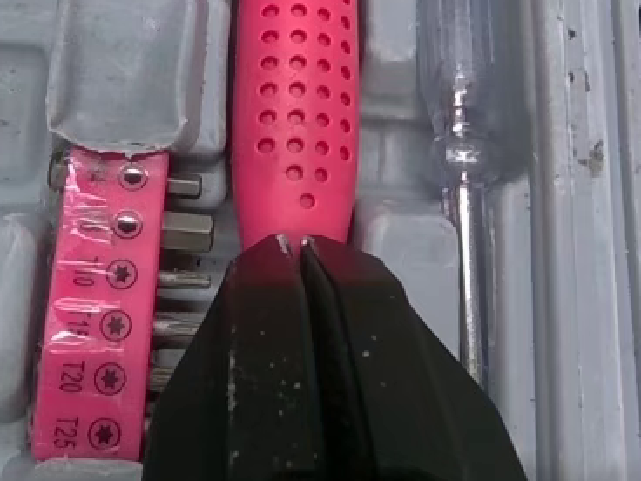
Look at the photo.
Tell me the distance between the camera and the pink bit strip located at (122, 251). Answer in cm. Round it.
10 centimetres

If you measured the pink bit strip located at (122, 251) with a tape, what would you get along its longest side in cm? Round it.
4 centimetres

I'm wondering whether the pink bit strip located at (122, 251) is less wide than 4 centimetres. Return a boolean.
True

